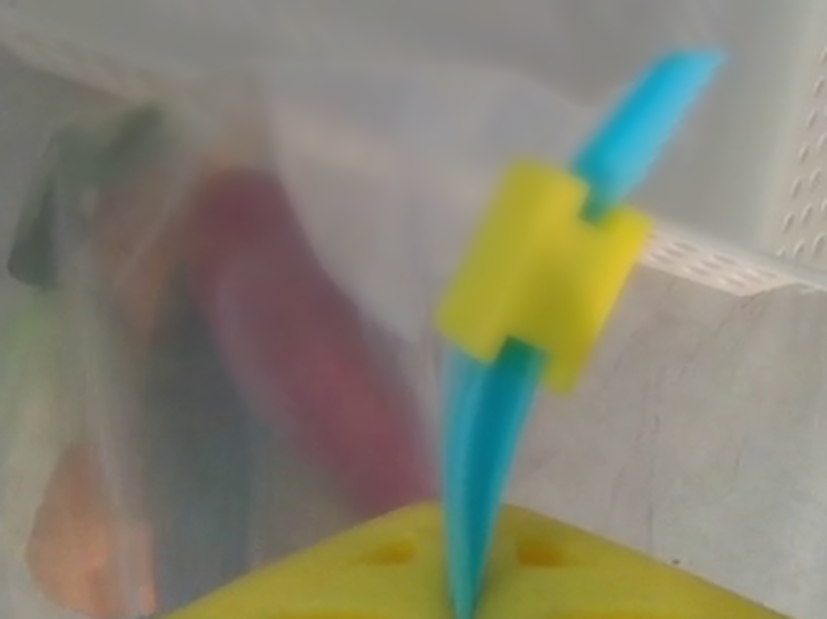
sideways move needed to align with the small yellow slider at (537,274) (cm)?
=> Right by 0.5 centimetres.
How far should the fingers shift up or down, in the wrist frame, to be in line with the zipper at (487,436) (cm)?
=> Up by 2.7 centimetres.
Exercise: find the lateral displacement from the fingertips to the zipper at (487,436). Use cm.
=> Right by 0.1 centimetres.
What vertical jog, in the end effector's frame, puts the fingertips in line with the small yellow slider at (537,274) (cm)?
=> Up by 3.7 centimetres.
